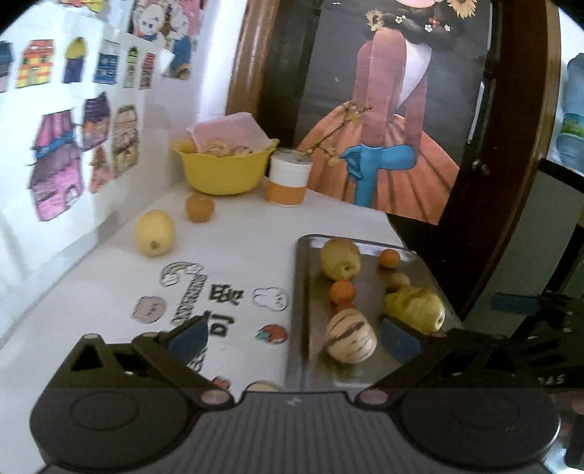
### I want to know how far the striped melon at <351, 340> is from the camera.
approximately 8.3 inches

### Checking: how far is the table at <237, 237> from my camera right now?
approximately 15.6 inches

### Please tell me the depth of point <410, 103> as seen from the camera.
approximately 28.0 inches

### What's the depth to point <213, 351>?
approximately 8.5 inches

